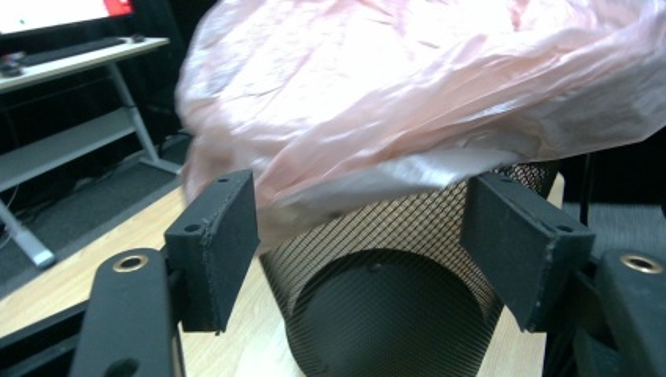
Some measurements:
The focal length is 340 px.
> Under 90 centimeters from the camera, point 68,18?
No.
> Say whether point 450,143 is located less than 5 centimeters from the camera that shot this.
No.
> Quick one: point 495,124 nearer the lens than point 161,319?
No.
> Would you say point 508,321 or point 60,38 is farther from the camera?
Of point 508,321 and point 60,38, the camera is farther from point 60,38.
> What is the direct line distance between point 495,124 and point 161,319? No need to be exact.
A string stretched from point 495,124 to point 161,319 would measure 11 centimeters.
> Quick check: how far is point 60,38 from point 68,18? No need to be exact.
The distance of point 60,38 from point 68,18 is about 11 centimeters.
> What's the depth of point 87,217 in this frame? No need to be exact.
The distance from the camera to point 87,217 is 178 centimeters.
